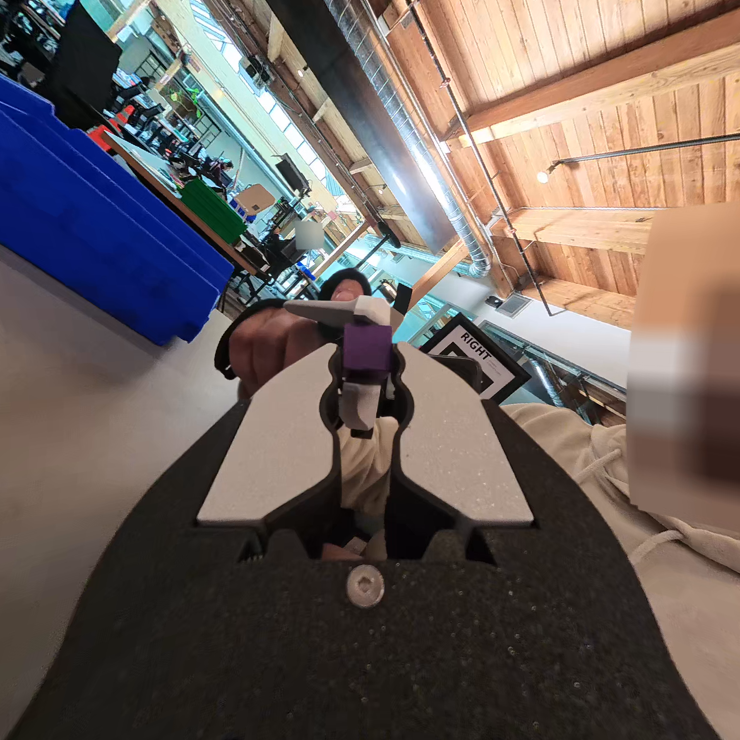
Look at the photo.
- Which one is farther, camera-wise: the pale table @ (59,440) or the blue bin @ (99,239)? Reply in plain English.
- That's the blue bin.
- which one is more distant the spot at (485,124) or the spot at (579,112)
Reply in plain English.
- The spot at (485,124), it's more distant.
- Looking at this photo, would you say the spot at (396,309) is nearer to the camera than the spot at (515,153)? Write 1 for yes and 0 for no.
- 1
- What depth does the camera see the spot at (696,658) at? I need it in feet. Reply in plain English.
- 0.8 feet, roughly.
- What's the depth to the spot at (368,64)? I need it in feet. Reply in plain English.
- 9.7 feet, roughly.
